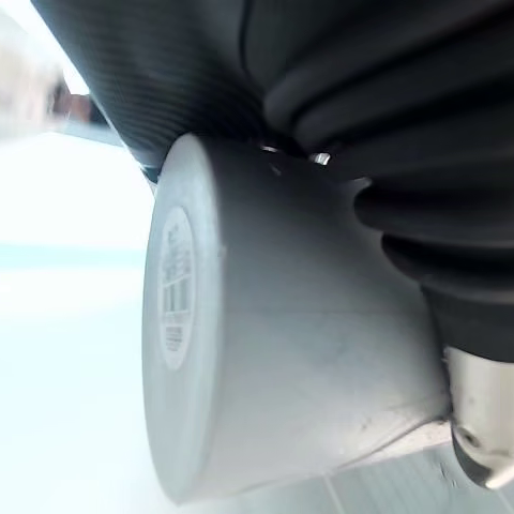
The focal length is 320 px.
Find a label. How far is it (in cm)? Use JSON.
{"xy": [175, 295], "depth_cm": 8.1}
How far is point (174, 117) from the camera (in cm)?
8.3
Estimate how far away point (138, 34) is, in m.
0.07
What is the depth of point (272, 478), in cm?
7.3
